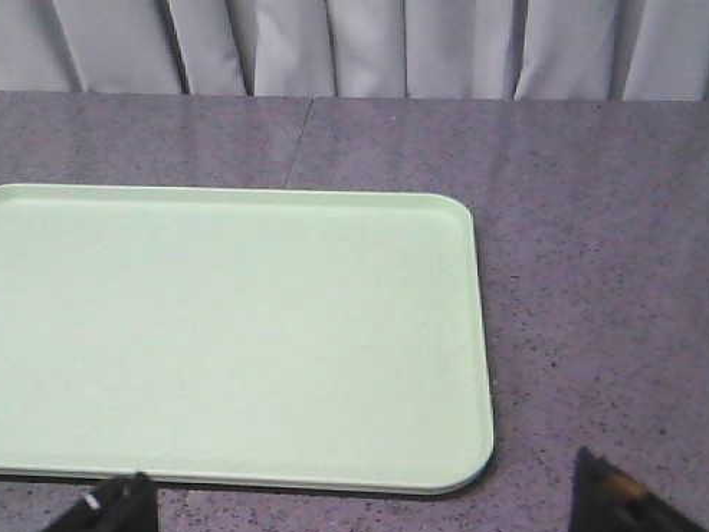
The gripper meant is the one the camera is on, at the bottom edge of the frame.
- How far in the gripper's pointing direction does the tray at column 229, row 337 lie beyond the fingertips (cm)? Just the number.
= 29.4
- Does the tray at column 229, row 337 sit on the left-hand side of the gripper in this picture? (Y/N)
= Y.
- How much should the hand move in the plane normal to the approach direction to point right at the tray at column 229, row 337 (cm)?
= 7.4 left, then 8.2 down
